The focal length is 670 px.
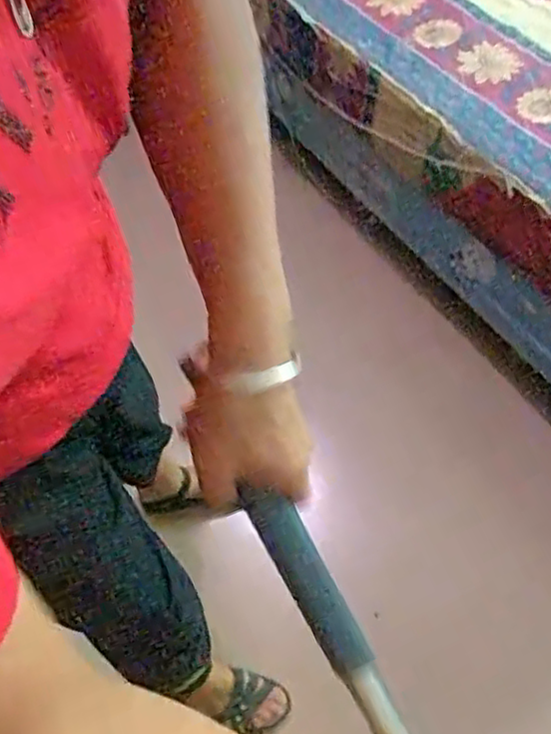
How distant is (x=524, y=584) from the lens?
62.11 inches

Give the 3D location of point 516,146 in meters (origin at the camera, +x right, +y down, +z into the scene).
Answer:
(0.383, -0.348, 1.057)

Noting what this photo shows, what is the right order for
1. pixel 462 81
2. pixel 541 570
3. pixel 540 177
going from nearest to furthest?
1. pixel 540 177
2. pixel 462 81
3. pixel 541 570

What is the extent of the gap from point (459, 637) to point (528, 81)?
3.958 ft

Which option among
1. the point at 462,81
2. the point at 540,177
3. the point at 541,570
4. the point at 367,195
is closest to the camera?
the point at 540,177

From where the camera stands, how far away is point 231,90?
0.352 metres

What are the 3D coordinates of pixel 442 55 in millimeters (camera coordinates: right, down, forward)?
(305, -564, 1226)

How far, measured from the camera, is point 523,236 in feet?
3.449

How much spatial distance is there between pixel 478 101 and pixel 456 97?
0.051 m

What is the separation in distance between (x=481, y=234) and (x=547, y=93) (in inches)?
9.89

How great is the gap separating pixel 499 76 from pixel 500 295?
0.378 m

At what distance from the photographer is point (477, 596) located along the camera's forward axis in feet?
5.249

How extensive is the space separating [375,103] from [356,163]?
0.129 m

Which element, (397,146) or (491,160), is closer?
(491,160)

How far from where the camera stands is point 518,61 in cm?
116.8

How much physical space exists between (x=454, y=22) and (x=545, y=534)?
115.4 centimetres

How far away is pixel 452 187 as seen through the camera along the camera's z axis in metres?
1.151

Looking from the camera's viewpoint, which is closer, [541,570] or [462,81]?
[462,81]

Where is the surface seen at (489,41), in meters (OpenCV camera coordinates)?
(0.389, -0.586, 1.217)

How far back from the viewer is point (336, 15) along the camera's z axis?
50.81 inches

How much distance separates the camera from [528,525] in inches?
64.10

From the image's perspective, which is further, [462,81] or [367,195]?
[367,195]

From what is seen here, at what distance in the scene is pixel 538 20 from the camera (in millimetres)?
1238
